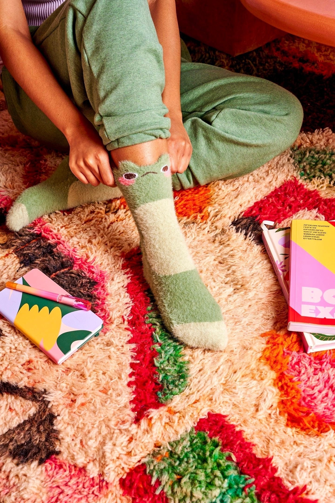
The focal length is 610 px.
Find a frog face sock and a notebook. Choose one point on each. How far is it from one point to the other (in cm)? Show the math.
Frog face sock: pixel (169, 256), depth ≈ 92.6 cm
Notebook: pixel (282, 271), depth ≈ 97.4 cm
Difference in the image plane ≈ 18.2 cm
Depth difference = 97.4 - 92.6 = 4.8 cm
Straight-line distance = √(difference in the image plane² + depth difference²) = √(18.2² + 4.8²) = 18.8 cm
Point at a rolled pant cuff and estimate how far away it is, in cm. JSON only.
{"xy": [135, 139], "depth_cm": 84.9}
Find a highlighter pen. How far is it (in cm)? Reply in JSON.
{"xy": [52, 296], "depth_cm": 93.9}
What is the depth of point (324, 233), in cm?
98.3
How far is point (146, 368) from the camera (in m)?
0.89
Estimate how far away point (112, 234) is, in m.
1.07
